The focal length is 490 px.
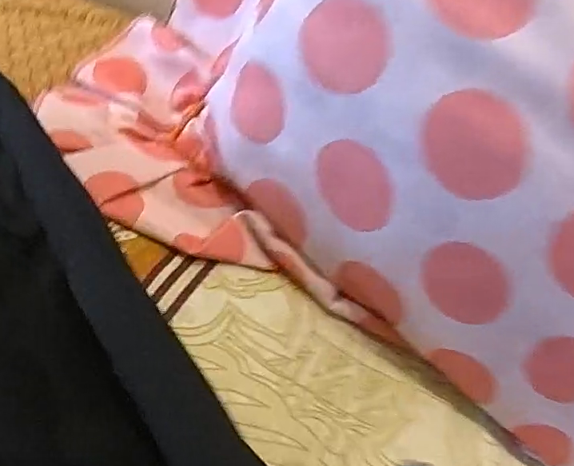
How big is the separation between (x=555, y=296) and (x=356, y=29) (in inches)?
3.64

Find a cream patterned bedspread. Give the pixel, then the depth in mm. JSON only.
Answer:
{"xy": [331, 402], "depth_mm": 153}

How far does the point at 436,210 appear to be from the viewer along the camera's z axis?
0.446 feet

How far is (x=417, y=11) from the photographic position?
0.381ft

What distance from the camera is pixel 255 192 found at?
178 millimetres

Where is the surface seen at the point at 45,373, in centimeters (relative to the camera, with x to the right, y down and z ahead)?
(-6.4, 3.5, 11.5)

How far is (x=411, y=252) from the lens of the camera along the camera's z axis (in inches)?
5.77

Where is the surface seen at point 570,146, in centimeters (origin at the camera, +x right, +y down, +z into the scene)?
(7.2, -2.6, 11.1)

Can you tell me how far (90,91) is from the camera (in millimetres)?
203

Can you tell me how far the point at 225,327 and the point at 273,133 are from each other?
66 mm

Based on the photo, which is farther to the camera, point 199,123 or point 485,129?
point 199,123

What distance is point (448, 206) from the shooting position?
13.3 centimetres

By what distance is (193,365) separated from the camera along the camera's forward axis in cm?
12.8

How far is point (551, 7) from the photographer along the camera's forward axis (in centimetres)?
10.1

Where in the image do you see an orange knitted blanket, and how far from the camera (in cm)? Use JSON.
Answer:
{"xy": [27, 34], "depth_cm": 23.6}

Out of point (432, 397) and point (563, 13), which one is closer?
point (563, 13)

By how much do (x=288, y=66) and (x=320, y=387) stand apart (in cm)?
10.2

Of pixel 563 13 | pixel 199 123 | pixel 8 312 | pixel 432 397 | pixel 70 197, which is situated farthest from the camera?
pixel 199 123

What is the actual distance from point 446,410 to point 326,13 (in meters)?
0.14
